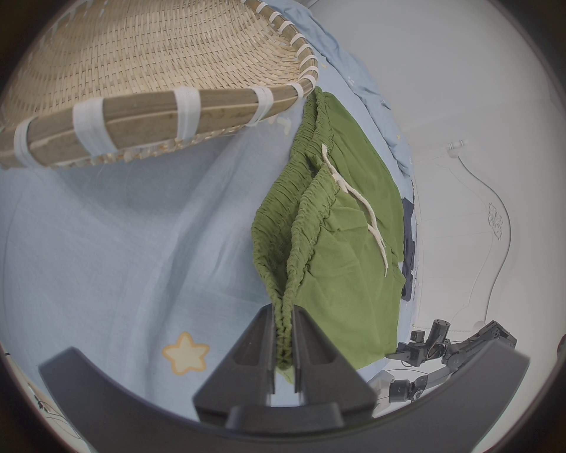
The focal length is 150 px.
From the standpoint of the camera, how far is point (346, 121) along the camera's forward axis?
0.768ft

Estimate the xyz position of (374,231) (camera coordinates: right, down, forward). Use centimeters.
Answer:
(14.1, 0.7, 21.3)

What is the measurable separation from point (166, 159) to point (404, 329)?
95.5 cm

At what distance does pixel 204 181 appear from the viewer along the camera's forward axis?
0.10 meters

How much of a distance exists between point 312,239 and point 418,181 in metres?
1.33

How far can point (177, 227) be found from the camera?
0.09m

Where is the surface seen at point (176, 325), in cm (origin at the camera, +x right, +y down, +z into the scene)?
(-7.2, 6.7, 7.9)

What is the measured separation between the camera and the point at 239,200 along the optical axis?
11.9 centimetres

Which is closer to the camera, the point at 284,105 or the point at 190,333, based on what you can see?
the point at 284,105

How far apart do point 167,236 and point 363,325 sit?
0.764 feet

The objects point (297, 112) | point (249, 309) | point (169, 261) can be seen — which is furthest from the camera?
point (297, 112)

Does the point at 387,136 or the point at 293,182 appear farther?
the point at 387,136

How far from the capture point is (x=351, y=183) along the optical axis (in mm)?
187

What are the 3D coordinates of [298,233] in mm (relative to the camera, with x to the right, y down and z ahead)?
(11, 4, 105)

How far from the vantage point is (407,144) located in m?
0.67

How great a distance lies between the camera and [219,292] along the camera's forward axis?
0.10 meters

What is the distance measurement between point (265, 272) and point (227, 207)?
56 millimetres

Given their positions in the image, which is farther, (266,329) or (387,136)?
(387,136)

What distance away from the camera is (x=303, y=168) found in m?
0.15

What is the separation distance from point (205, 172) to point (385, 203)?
0.30 metres

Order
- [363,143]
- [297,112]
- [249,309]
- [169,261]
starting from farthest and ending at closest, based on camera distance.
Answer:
[363,143] → [297,112] → [249,309] → [169,261]

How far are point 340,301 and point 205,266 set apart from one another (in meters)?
0.13

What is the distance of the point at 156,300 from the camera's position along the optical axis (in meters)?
0.07
